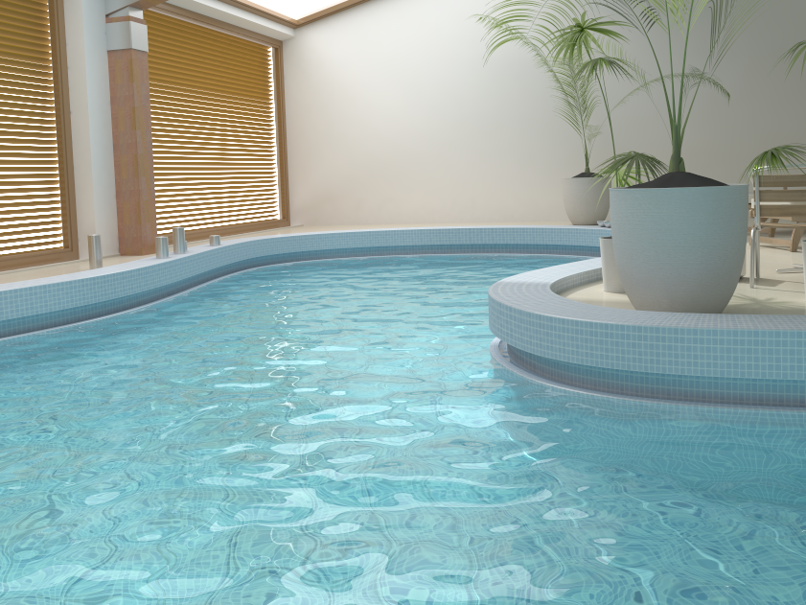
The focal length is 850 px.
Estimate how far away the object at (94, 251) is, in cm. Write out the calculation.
Endpoints: (93, 234), (95, 268)
Physical size ≈ 30.4 cm
Size in the image = √((95 − 93)² + (268 − 234)²) = 34 px
Depth = focal length × physical size ÷ size in the image = 850 × 30.4 ÷ 34 = 760.0 cm
